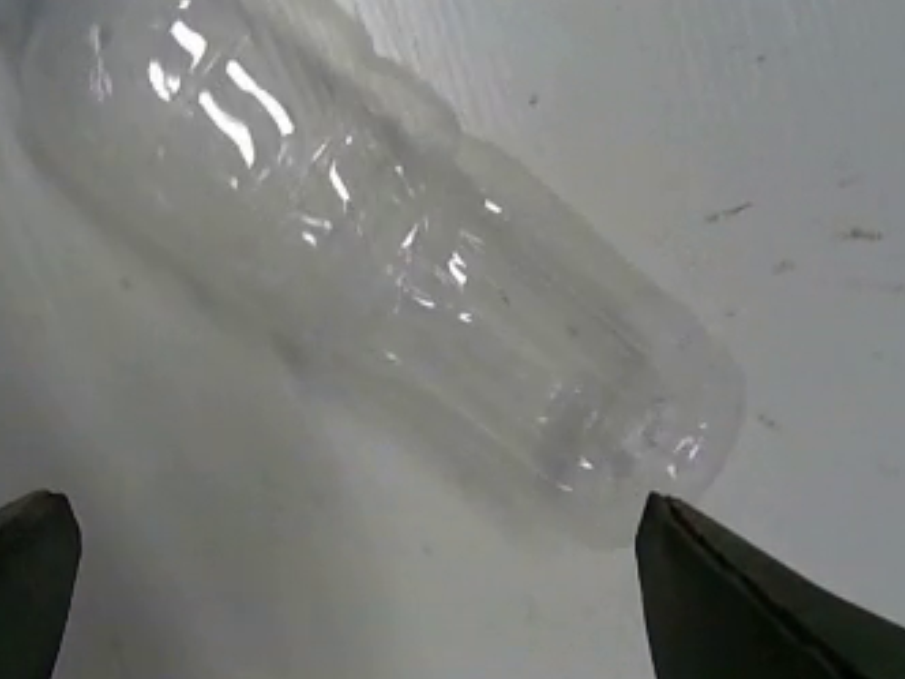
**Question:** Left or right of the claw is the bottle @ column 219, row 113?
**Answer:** left

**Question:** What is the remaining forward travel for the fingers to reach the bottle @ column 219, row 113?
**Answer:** around 13.8 cm

